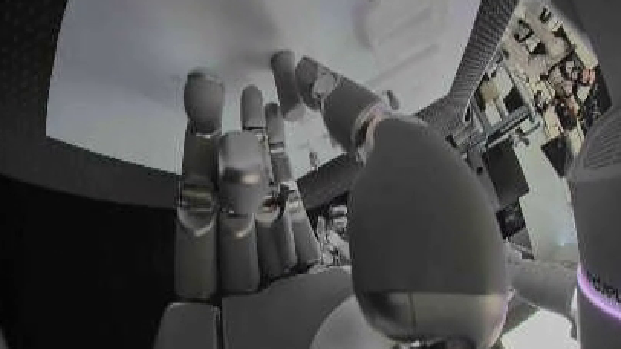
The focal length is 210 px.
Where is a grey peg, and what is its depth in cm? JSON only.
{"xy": [282, 63], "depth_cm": 12.9}
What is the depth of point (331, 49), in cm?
15.7
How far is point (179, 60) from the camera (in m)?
0.106
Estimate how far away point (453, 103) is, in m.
0.399
